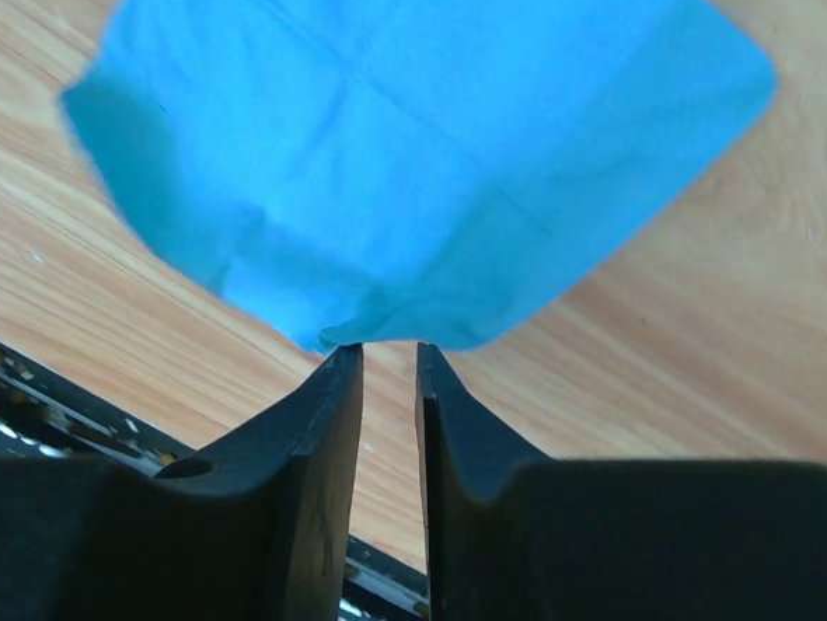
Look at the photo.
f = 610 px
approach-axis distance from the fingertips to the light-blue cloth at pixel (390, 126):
4.8cm
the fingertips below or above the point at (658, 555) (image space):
above
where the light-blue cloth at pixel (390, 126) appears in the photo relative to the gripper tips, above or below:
above
